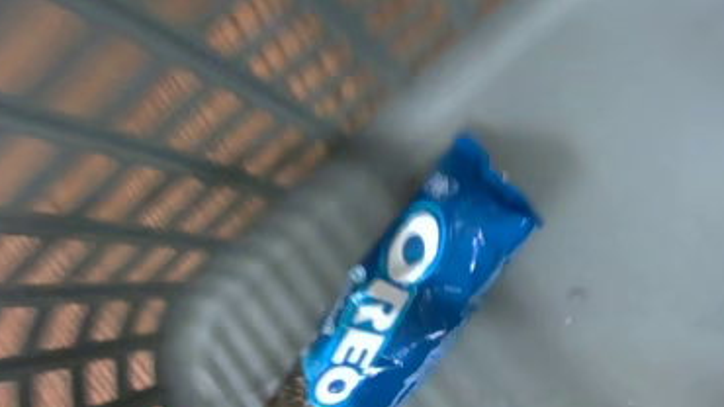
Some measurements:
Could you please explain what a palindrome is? A palindrome is a word or phrase that reads the same forwards and backwards, such as "level".
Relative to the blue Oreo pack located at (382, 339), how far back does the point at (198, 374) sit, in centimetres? roughly 6.0cm
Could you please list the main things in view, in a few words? A snack packet and a grey basket or crate
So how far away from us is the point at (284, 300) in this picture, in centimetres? roughly 30.5cm
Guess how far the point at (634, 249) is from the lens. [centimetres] roughly 25.6cm
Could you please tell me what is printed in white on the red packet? The packet is actually blue rather than red, and the white lettering on it reads "OREO".
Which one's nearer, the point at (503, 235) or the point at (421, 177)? the point at (503, 235)
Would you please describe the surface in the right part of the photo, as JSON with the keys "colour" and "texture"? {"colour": "grey", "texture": "mostly smooth"}
